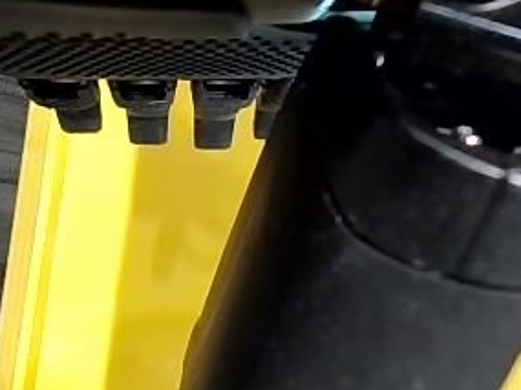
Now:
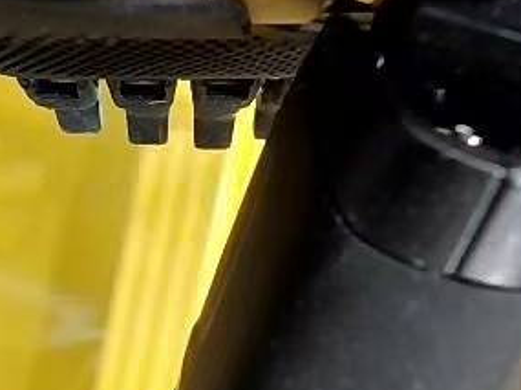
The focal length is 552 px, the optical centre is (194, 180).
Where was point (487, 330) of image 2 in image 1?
on the gripper
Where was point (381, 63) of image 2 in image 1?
on the gripper
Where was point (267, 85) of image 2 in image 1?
on the gripper
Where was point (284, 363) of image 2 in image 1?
on the gripper
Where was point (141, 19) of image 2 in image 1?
on the gripper
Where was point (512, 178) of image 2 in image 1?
on the gripper
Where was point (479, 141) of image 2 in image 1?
on the gripper
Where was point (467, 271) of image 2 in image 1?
on the gripper
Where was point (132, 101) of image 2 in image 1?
on the gripper
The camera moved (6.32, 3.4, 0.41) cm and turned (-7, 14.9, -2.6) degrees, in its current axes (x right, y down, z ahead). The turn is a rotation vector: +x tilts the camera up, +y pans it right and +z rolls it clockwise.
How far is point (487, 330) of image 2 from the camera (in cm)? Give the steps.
Same point in image 1: it moves with the camera, so can't triangulate
Depth by eye: about 6.2 cm
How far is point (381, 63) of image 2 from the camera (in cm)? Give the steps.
Same point in image 1: it moves with the camera, so can't triangulate
Depth by eye: about 5.8 cm
